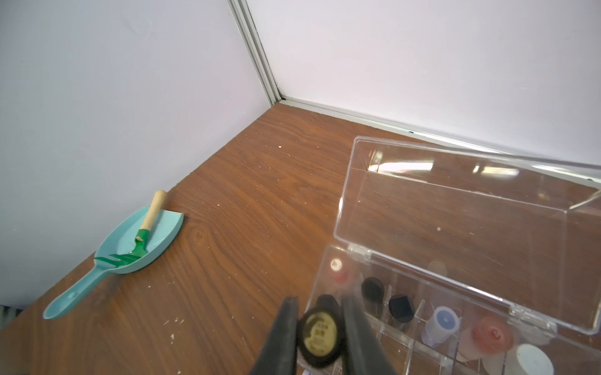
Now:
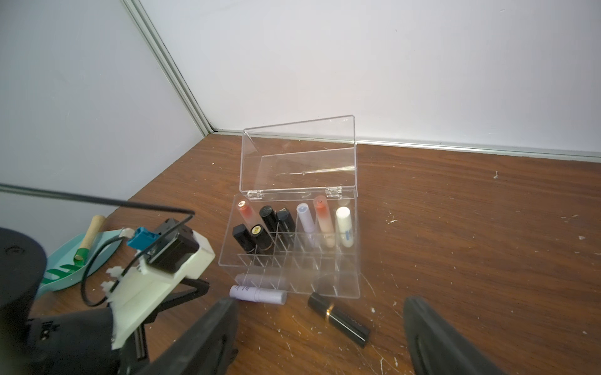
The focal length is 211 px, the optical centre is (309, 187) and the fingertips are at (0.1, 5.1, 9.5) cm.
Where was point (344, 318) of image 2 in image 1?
out of view
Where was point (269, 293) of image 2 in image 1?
out of view
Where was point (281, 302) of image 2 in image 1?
out of view
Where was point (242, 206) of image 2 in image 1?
[337, 270]
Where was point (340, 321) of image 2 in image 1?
out of view
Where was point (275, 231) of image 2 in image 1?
[379, 319]
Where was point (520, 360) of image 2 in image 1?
out of view
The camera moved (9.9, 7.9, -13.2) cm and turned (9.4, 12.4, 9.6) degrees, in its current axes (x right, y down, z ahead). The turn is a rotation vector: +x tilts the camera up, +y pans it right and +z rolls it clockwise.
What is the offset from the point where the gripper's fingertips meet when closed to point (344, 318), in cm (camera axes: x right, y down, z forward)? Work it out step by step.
Same point in image 1: out of view, so can't triangulate
Estimated depth ≈ 25.3 cm
Right of the camera ≈ 4.2 cm
Down from the camera ≈ 14.8 cm
From the fingertips = (right, down, depth) - fingertips = (4.2, 14.8, 25.3) - (0.1, 5.1, 9.5) = (4.1, 9.7, 15.8) cm
Between the fingers? no
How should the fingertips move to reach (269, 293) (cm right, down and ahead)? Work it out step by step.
Same point in image 1: out of view, so can't triangulate
Estimated depth ≈ 29.5 cm
Right of the camera ≈ -5.6 cm
Down from the camera ≈ 13.9 cm
From the fingertips = (right, down, depth) - fingertips = (-5.6, 13.9, 29.5) - (0.1, 5.1, 9.5) = (-5.7, 8.8, 20.0) cm
Between the fingers? no
